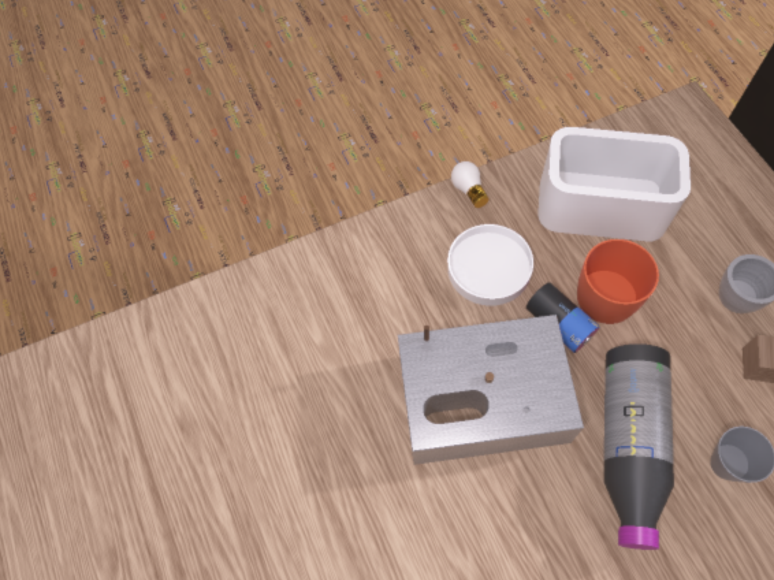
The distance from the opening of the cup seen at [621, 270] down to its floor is 0.048 metres.
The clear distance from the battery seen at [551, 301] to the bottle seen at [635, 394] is 0.020 metres.
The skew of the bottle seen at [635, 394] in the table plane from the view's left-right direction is 81°.
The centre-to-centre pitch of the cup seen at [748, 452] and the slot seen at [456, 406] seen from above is 0.235 metres.
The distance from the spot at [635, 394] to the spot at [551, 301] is 0.111 metres.
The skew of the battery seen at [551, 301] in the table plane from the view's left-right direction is 49°.
